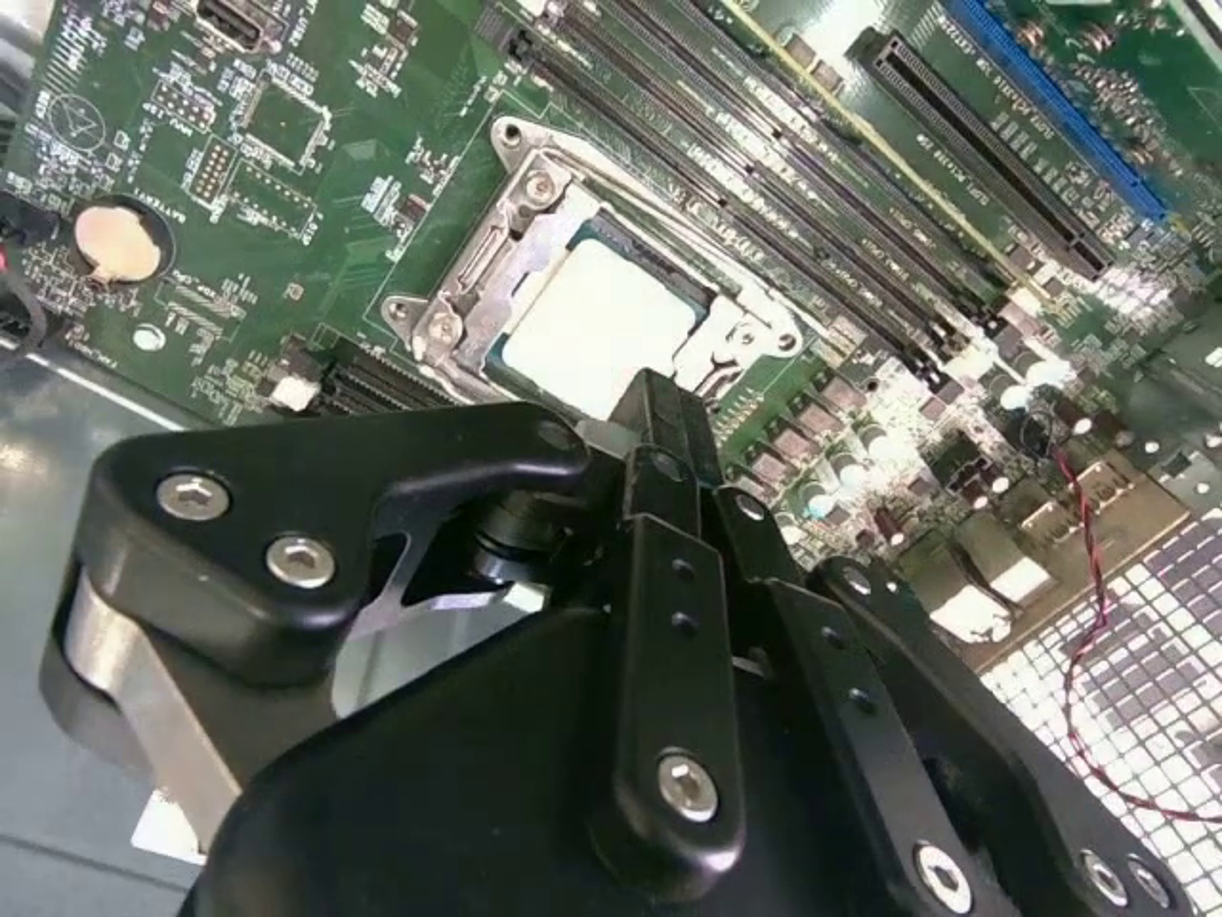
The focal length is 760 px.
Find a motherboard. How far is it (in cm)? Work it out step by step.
Pixel: (909, 230)
Endpoints: (60, 321), (1205, 321)
Span in pixels = 1205 - 60 = 1145 px
Physical span ~ 33.1 cm
Distance from the camera = focal length * physical span / span in pixels = 760 * 33.1 / 1145 = 22.0 cm
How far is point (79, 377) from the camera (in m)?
0.210
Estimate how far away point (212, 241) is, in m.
0.198
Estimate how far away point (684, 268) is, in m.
0.202
